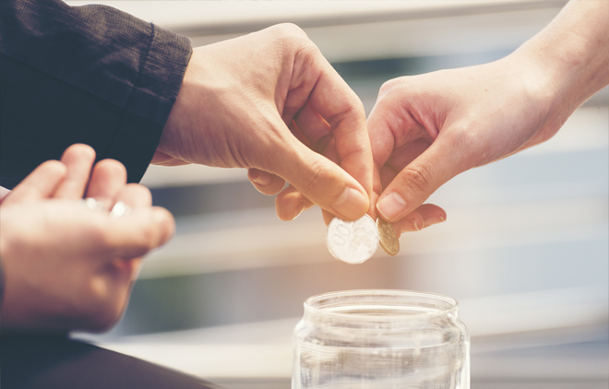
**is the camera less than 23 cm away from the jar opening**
No.

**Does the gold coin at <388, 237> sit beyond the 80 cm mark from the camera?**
No.

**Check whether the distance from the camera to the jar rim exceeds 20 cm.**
Yes.

